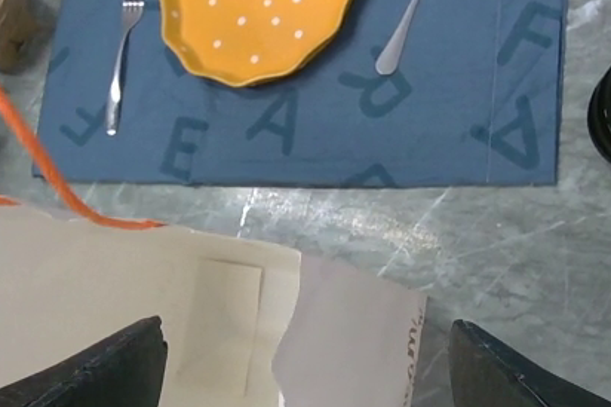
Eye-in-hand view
distance left right from fingers to the paper bag at (288, 366)?
About 7 millimetres to the left, I think.

How far past the fingertips, in the pointing direction, is the paper bag at (288, 366)?
20 millimetres.

